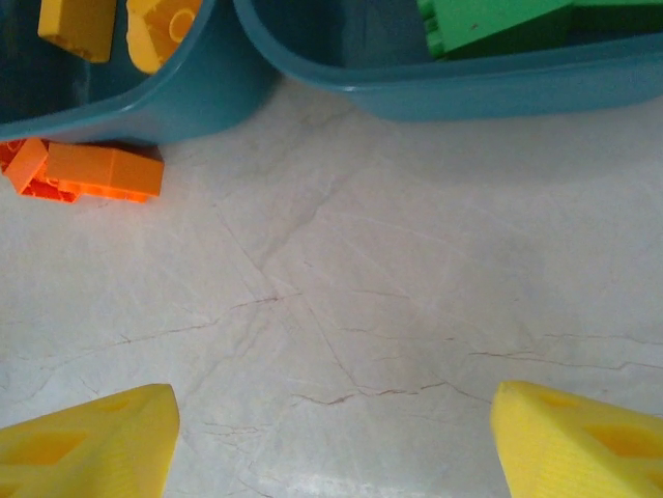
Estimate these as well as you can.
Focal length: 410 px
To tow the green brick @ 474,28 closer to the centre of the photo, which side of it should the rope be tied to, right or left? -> left
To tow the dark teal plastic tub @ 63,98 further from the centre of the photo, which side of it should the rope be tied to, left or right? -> left
